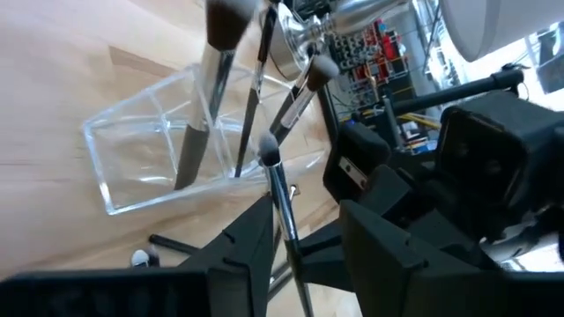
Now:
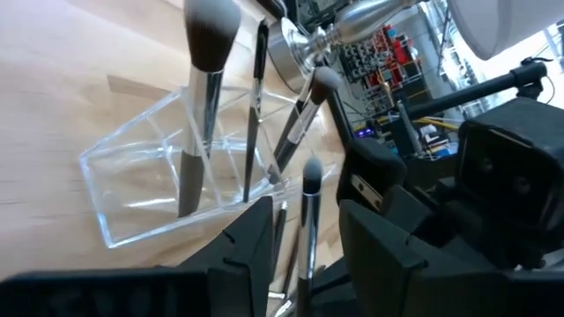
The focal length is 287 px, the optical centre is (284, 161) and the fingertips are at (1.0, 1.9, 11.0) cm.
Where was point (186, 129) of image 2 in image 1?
[193, 104]
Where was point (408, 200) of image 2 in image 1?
[392, 178]
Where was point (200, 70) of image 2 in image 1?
[214, 49]
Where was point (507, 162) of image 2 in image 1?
[481, 147]
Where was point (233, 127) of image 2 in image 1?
[228, 107]
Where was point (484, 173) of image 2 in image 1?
[460, 157]
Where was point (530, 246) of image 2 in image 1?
[494, 220]
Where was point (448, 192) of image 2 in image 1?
[427, 173]
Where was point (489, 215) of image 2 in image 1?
[462, 194]
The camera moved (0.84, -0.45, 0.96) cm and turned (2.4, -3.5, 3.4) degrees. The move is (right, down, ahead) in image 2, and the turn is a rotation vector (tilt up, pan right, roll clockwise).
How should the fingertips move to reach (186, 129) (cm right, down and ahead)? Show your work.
Match in image 1: (193, 104)
Lens distortion: small
Corrected for the turn = (193, 104) rotated by (-2.4, 3.5, -3.4) degrees = (210, 122)
Parallax in x = 210 - 186 = 24 px
Pixels from centre = 210 - 284 = -74 px
Depth = (focal length · move right - pixels from centre · move ahead) / parallax = (287 · 0.84 - (-74) · 0.96) / 24 = (241.08 - (-71.04)) / 24 = 312.12 / 24 = 13.0 cm
Right of the camera = (x - centre x) · depth / focal length = (186 - 284) · 13.0 / 287 = -4.4 cm
Down from the camera = (y - centre y) · depth / focal length = (129 - 161) · 13.0 / 287 = -1.4 cm
Offset = (right, down, depth) - fingertips = (-4.4, -1.4, 13.0) - (1.0, 1.9, 11.0) = (-5.4, -3.3, 2.0) cm
Between the fingers? no
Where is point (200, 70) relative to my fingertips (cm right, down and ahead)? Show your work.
Match in image 1: (214, 49)
Lens distortion: small
Corrected for the turn = (214, 49) rotated by (-2.4, 3.5, -3.4) degrees = (227, 68)
Parallax in x = 227 - 200 = 27 px
Pixels from centre = 227 - 284 = -57 px
Depth = (focal length · move right - pixels from centre · move ahead) / parallax = (287 · 0.84 - (-57) · 0.96) / 27 = (241.08 - (-54.72)) / 27 = 295.8 / 27 = 11.0 cm
Right of the camera = (x - centre x) · depth / focal length = (200 - 284) · 11.0 / 287 = -3.2 cm
Down from the camera = (y - centre y) · depth / focal length = (70 - 161) · 11.0 / 287 = -3.5 cm
Offset = (right, down, depth) - fingertips = (-3.2, -3.5, 11.0) - (1.0, 1.9, 11.0) = (-4.2, -5.4, 0.0) cm
Between the fingers? no
